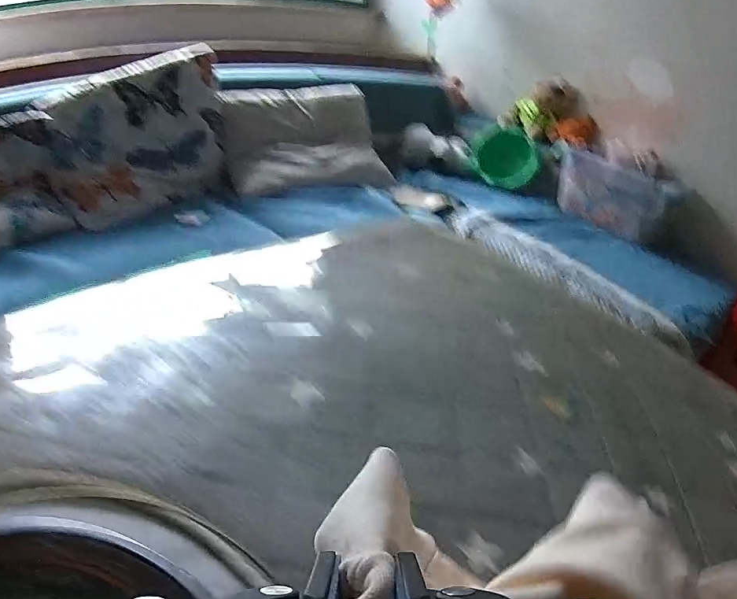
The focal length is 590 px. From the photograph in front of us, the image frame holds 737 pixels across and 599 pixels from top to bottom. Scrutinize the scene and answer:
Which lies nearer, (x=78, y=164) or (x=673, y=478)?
(x=673, y=478)

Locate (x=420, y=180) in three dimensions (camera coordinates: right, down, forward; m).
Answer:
(0.183, -0.431, 2.069)

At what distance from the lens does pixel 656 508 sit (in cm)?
33.3

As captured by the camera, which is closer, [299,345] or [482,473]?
[482,473]

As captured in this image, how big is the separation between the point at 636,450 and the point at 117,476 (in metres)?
0.353

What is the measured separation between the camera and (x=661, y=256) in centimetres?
177.8

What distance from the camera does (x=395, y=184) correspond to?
2000mm

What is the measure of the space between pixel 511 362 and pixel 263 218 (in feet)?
3.993

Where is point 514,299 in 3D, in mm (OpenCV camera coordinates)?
(146, -3, 578)

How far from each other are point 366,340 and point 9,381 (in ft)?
0.910

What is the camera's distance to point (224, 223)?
4.990ft

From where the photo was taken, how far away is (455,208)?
6.025ft

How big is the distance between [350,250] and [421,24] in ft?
8.040

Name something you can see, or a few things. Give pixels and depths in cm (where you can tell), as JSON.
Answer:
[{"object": "cream garment", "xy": [622, 555]}, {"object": "blue sofa", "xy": [143, 248], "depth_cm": 134.8}, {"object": "green bucket", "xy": [509, 157], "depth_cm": 212.4}, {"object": "grey mat", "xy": [283, 389], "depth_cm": 39.5}]

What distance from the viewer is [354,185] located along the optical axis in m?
1.925

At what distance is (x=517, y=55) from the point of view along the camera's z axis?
7.553 ft

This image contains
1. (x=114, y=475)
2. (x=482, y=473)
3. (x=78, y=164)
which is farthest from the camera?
(x=78, y=164)

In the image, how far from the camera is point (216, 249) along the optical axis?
1.369 meters
